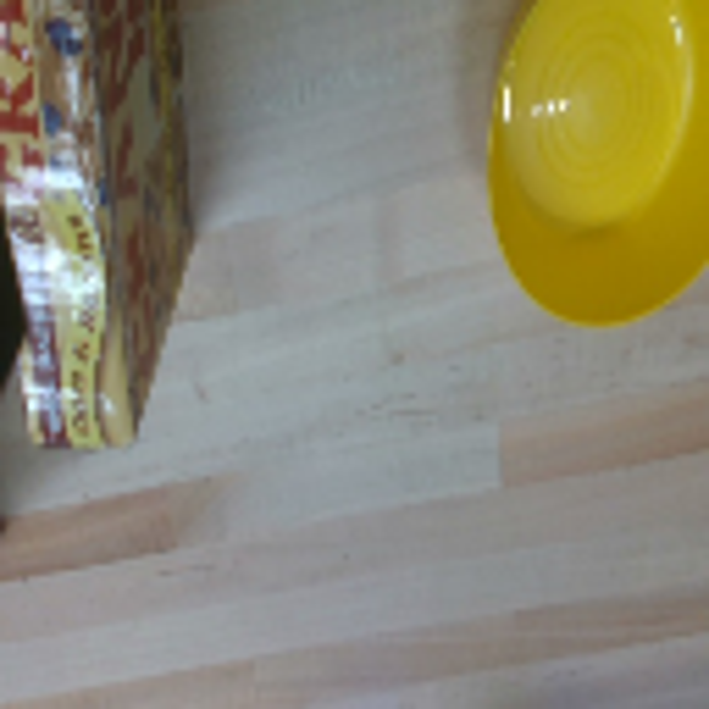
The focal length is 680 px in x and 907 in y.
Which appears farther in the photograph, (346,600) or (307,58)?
(346,600)

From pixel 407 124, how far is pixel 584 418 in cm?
17.1

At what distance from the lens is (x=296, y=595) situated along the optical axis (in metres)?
0.45

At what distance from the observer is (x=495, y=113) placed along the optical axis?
318mm

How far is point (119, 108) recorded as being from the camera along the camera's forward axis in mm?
232

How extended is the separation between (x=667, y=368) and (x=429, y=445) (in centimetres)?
13.9

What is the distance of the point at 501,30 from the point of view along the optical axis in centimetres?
32.5

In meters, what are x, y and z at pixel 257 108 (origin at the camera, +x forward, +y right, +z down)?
(0.335, -0.048, -0.090)

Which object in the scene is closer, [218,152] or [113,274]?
[113,274]

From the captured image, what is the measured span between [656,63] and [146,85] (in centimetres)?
24.1

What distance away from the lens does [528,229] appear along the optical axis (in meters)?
0.34

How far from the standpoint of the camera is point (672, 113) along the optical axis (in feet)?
1.14

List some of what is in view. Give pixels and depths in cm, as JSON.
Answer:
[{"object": "granola bar", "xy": [96, 224], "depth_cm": 22.1}]

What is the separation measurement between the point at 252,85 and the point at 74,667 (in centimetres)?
32.3

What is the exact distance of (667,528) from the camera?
43.6 centimetres

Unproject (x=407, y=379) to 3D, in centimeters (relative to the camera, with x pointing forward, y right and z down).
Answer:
(39.3, 3.0, 1.2)

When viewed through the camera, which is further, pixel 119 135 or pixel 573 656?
pixel 573 656

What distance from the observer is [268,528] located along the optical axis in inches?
16.91
